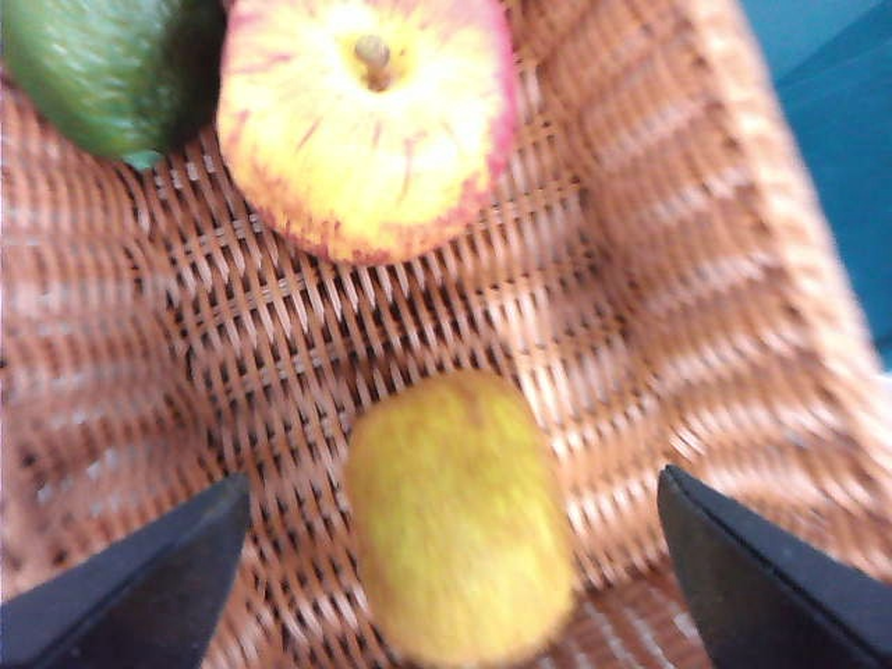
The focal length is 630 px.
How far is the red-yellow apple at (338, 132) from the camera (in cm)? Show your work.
Actual size ≈ 6.3 cm
Opposite edges: (218, 132), (512, 132)
Size in the image = 512 - 218 = 294 px
Distance = focal length * actual size / size in the image = 630 * 6.3 / 294 = 13.5 cm
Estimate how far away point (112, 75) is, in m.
0.149
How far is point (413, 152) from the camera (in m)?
0.131
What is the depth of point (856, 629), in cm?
7.1
